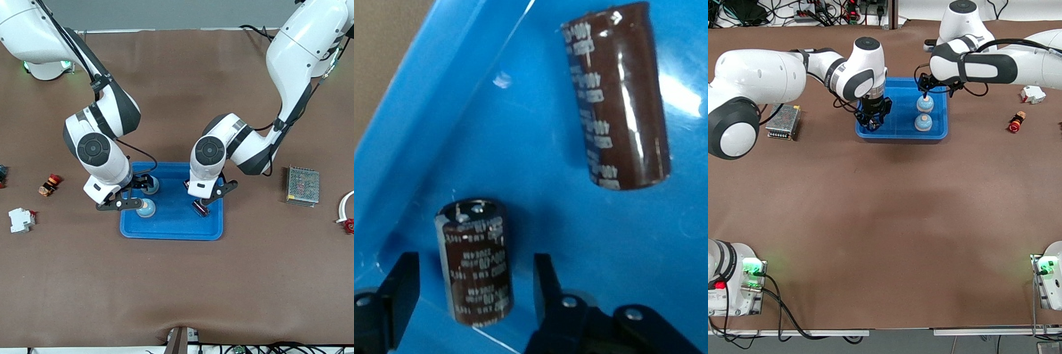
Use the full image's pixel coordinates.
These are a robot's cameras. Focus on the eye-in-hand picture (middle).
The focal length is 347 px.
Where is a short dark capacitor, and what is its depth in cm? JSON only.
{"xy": [475, 261], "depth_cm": 13.2}
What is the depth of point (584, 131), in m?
0.126
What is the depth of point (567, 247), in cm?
15.7
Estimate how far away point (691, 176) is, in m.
0.144
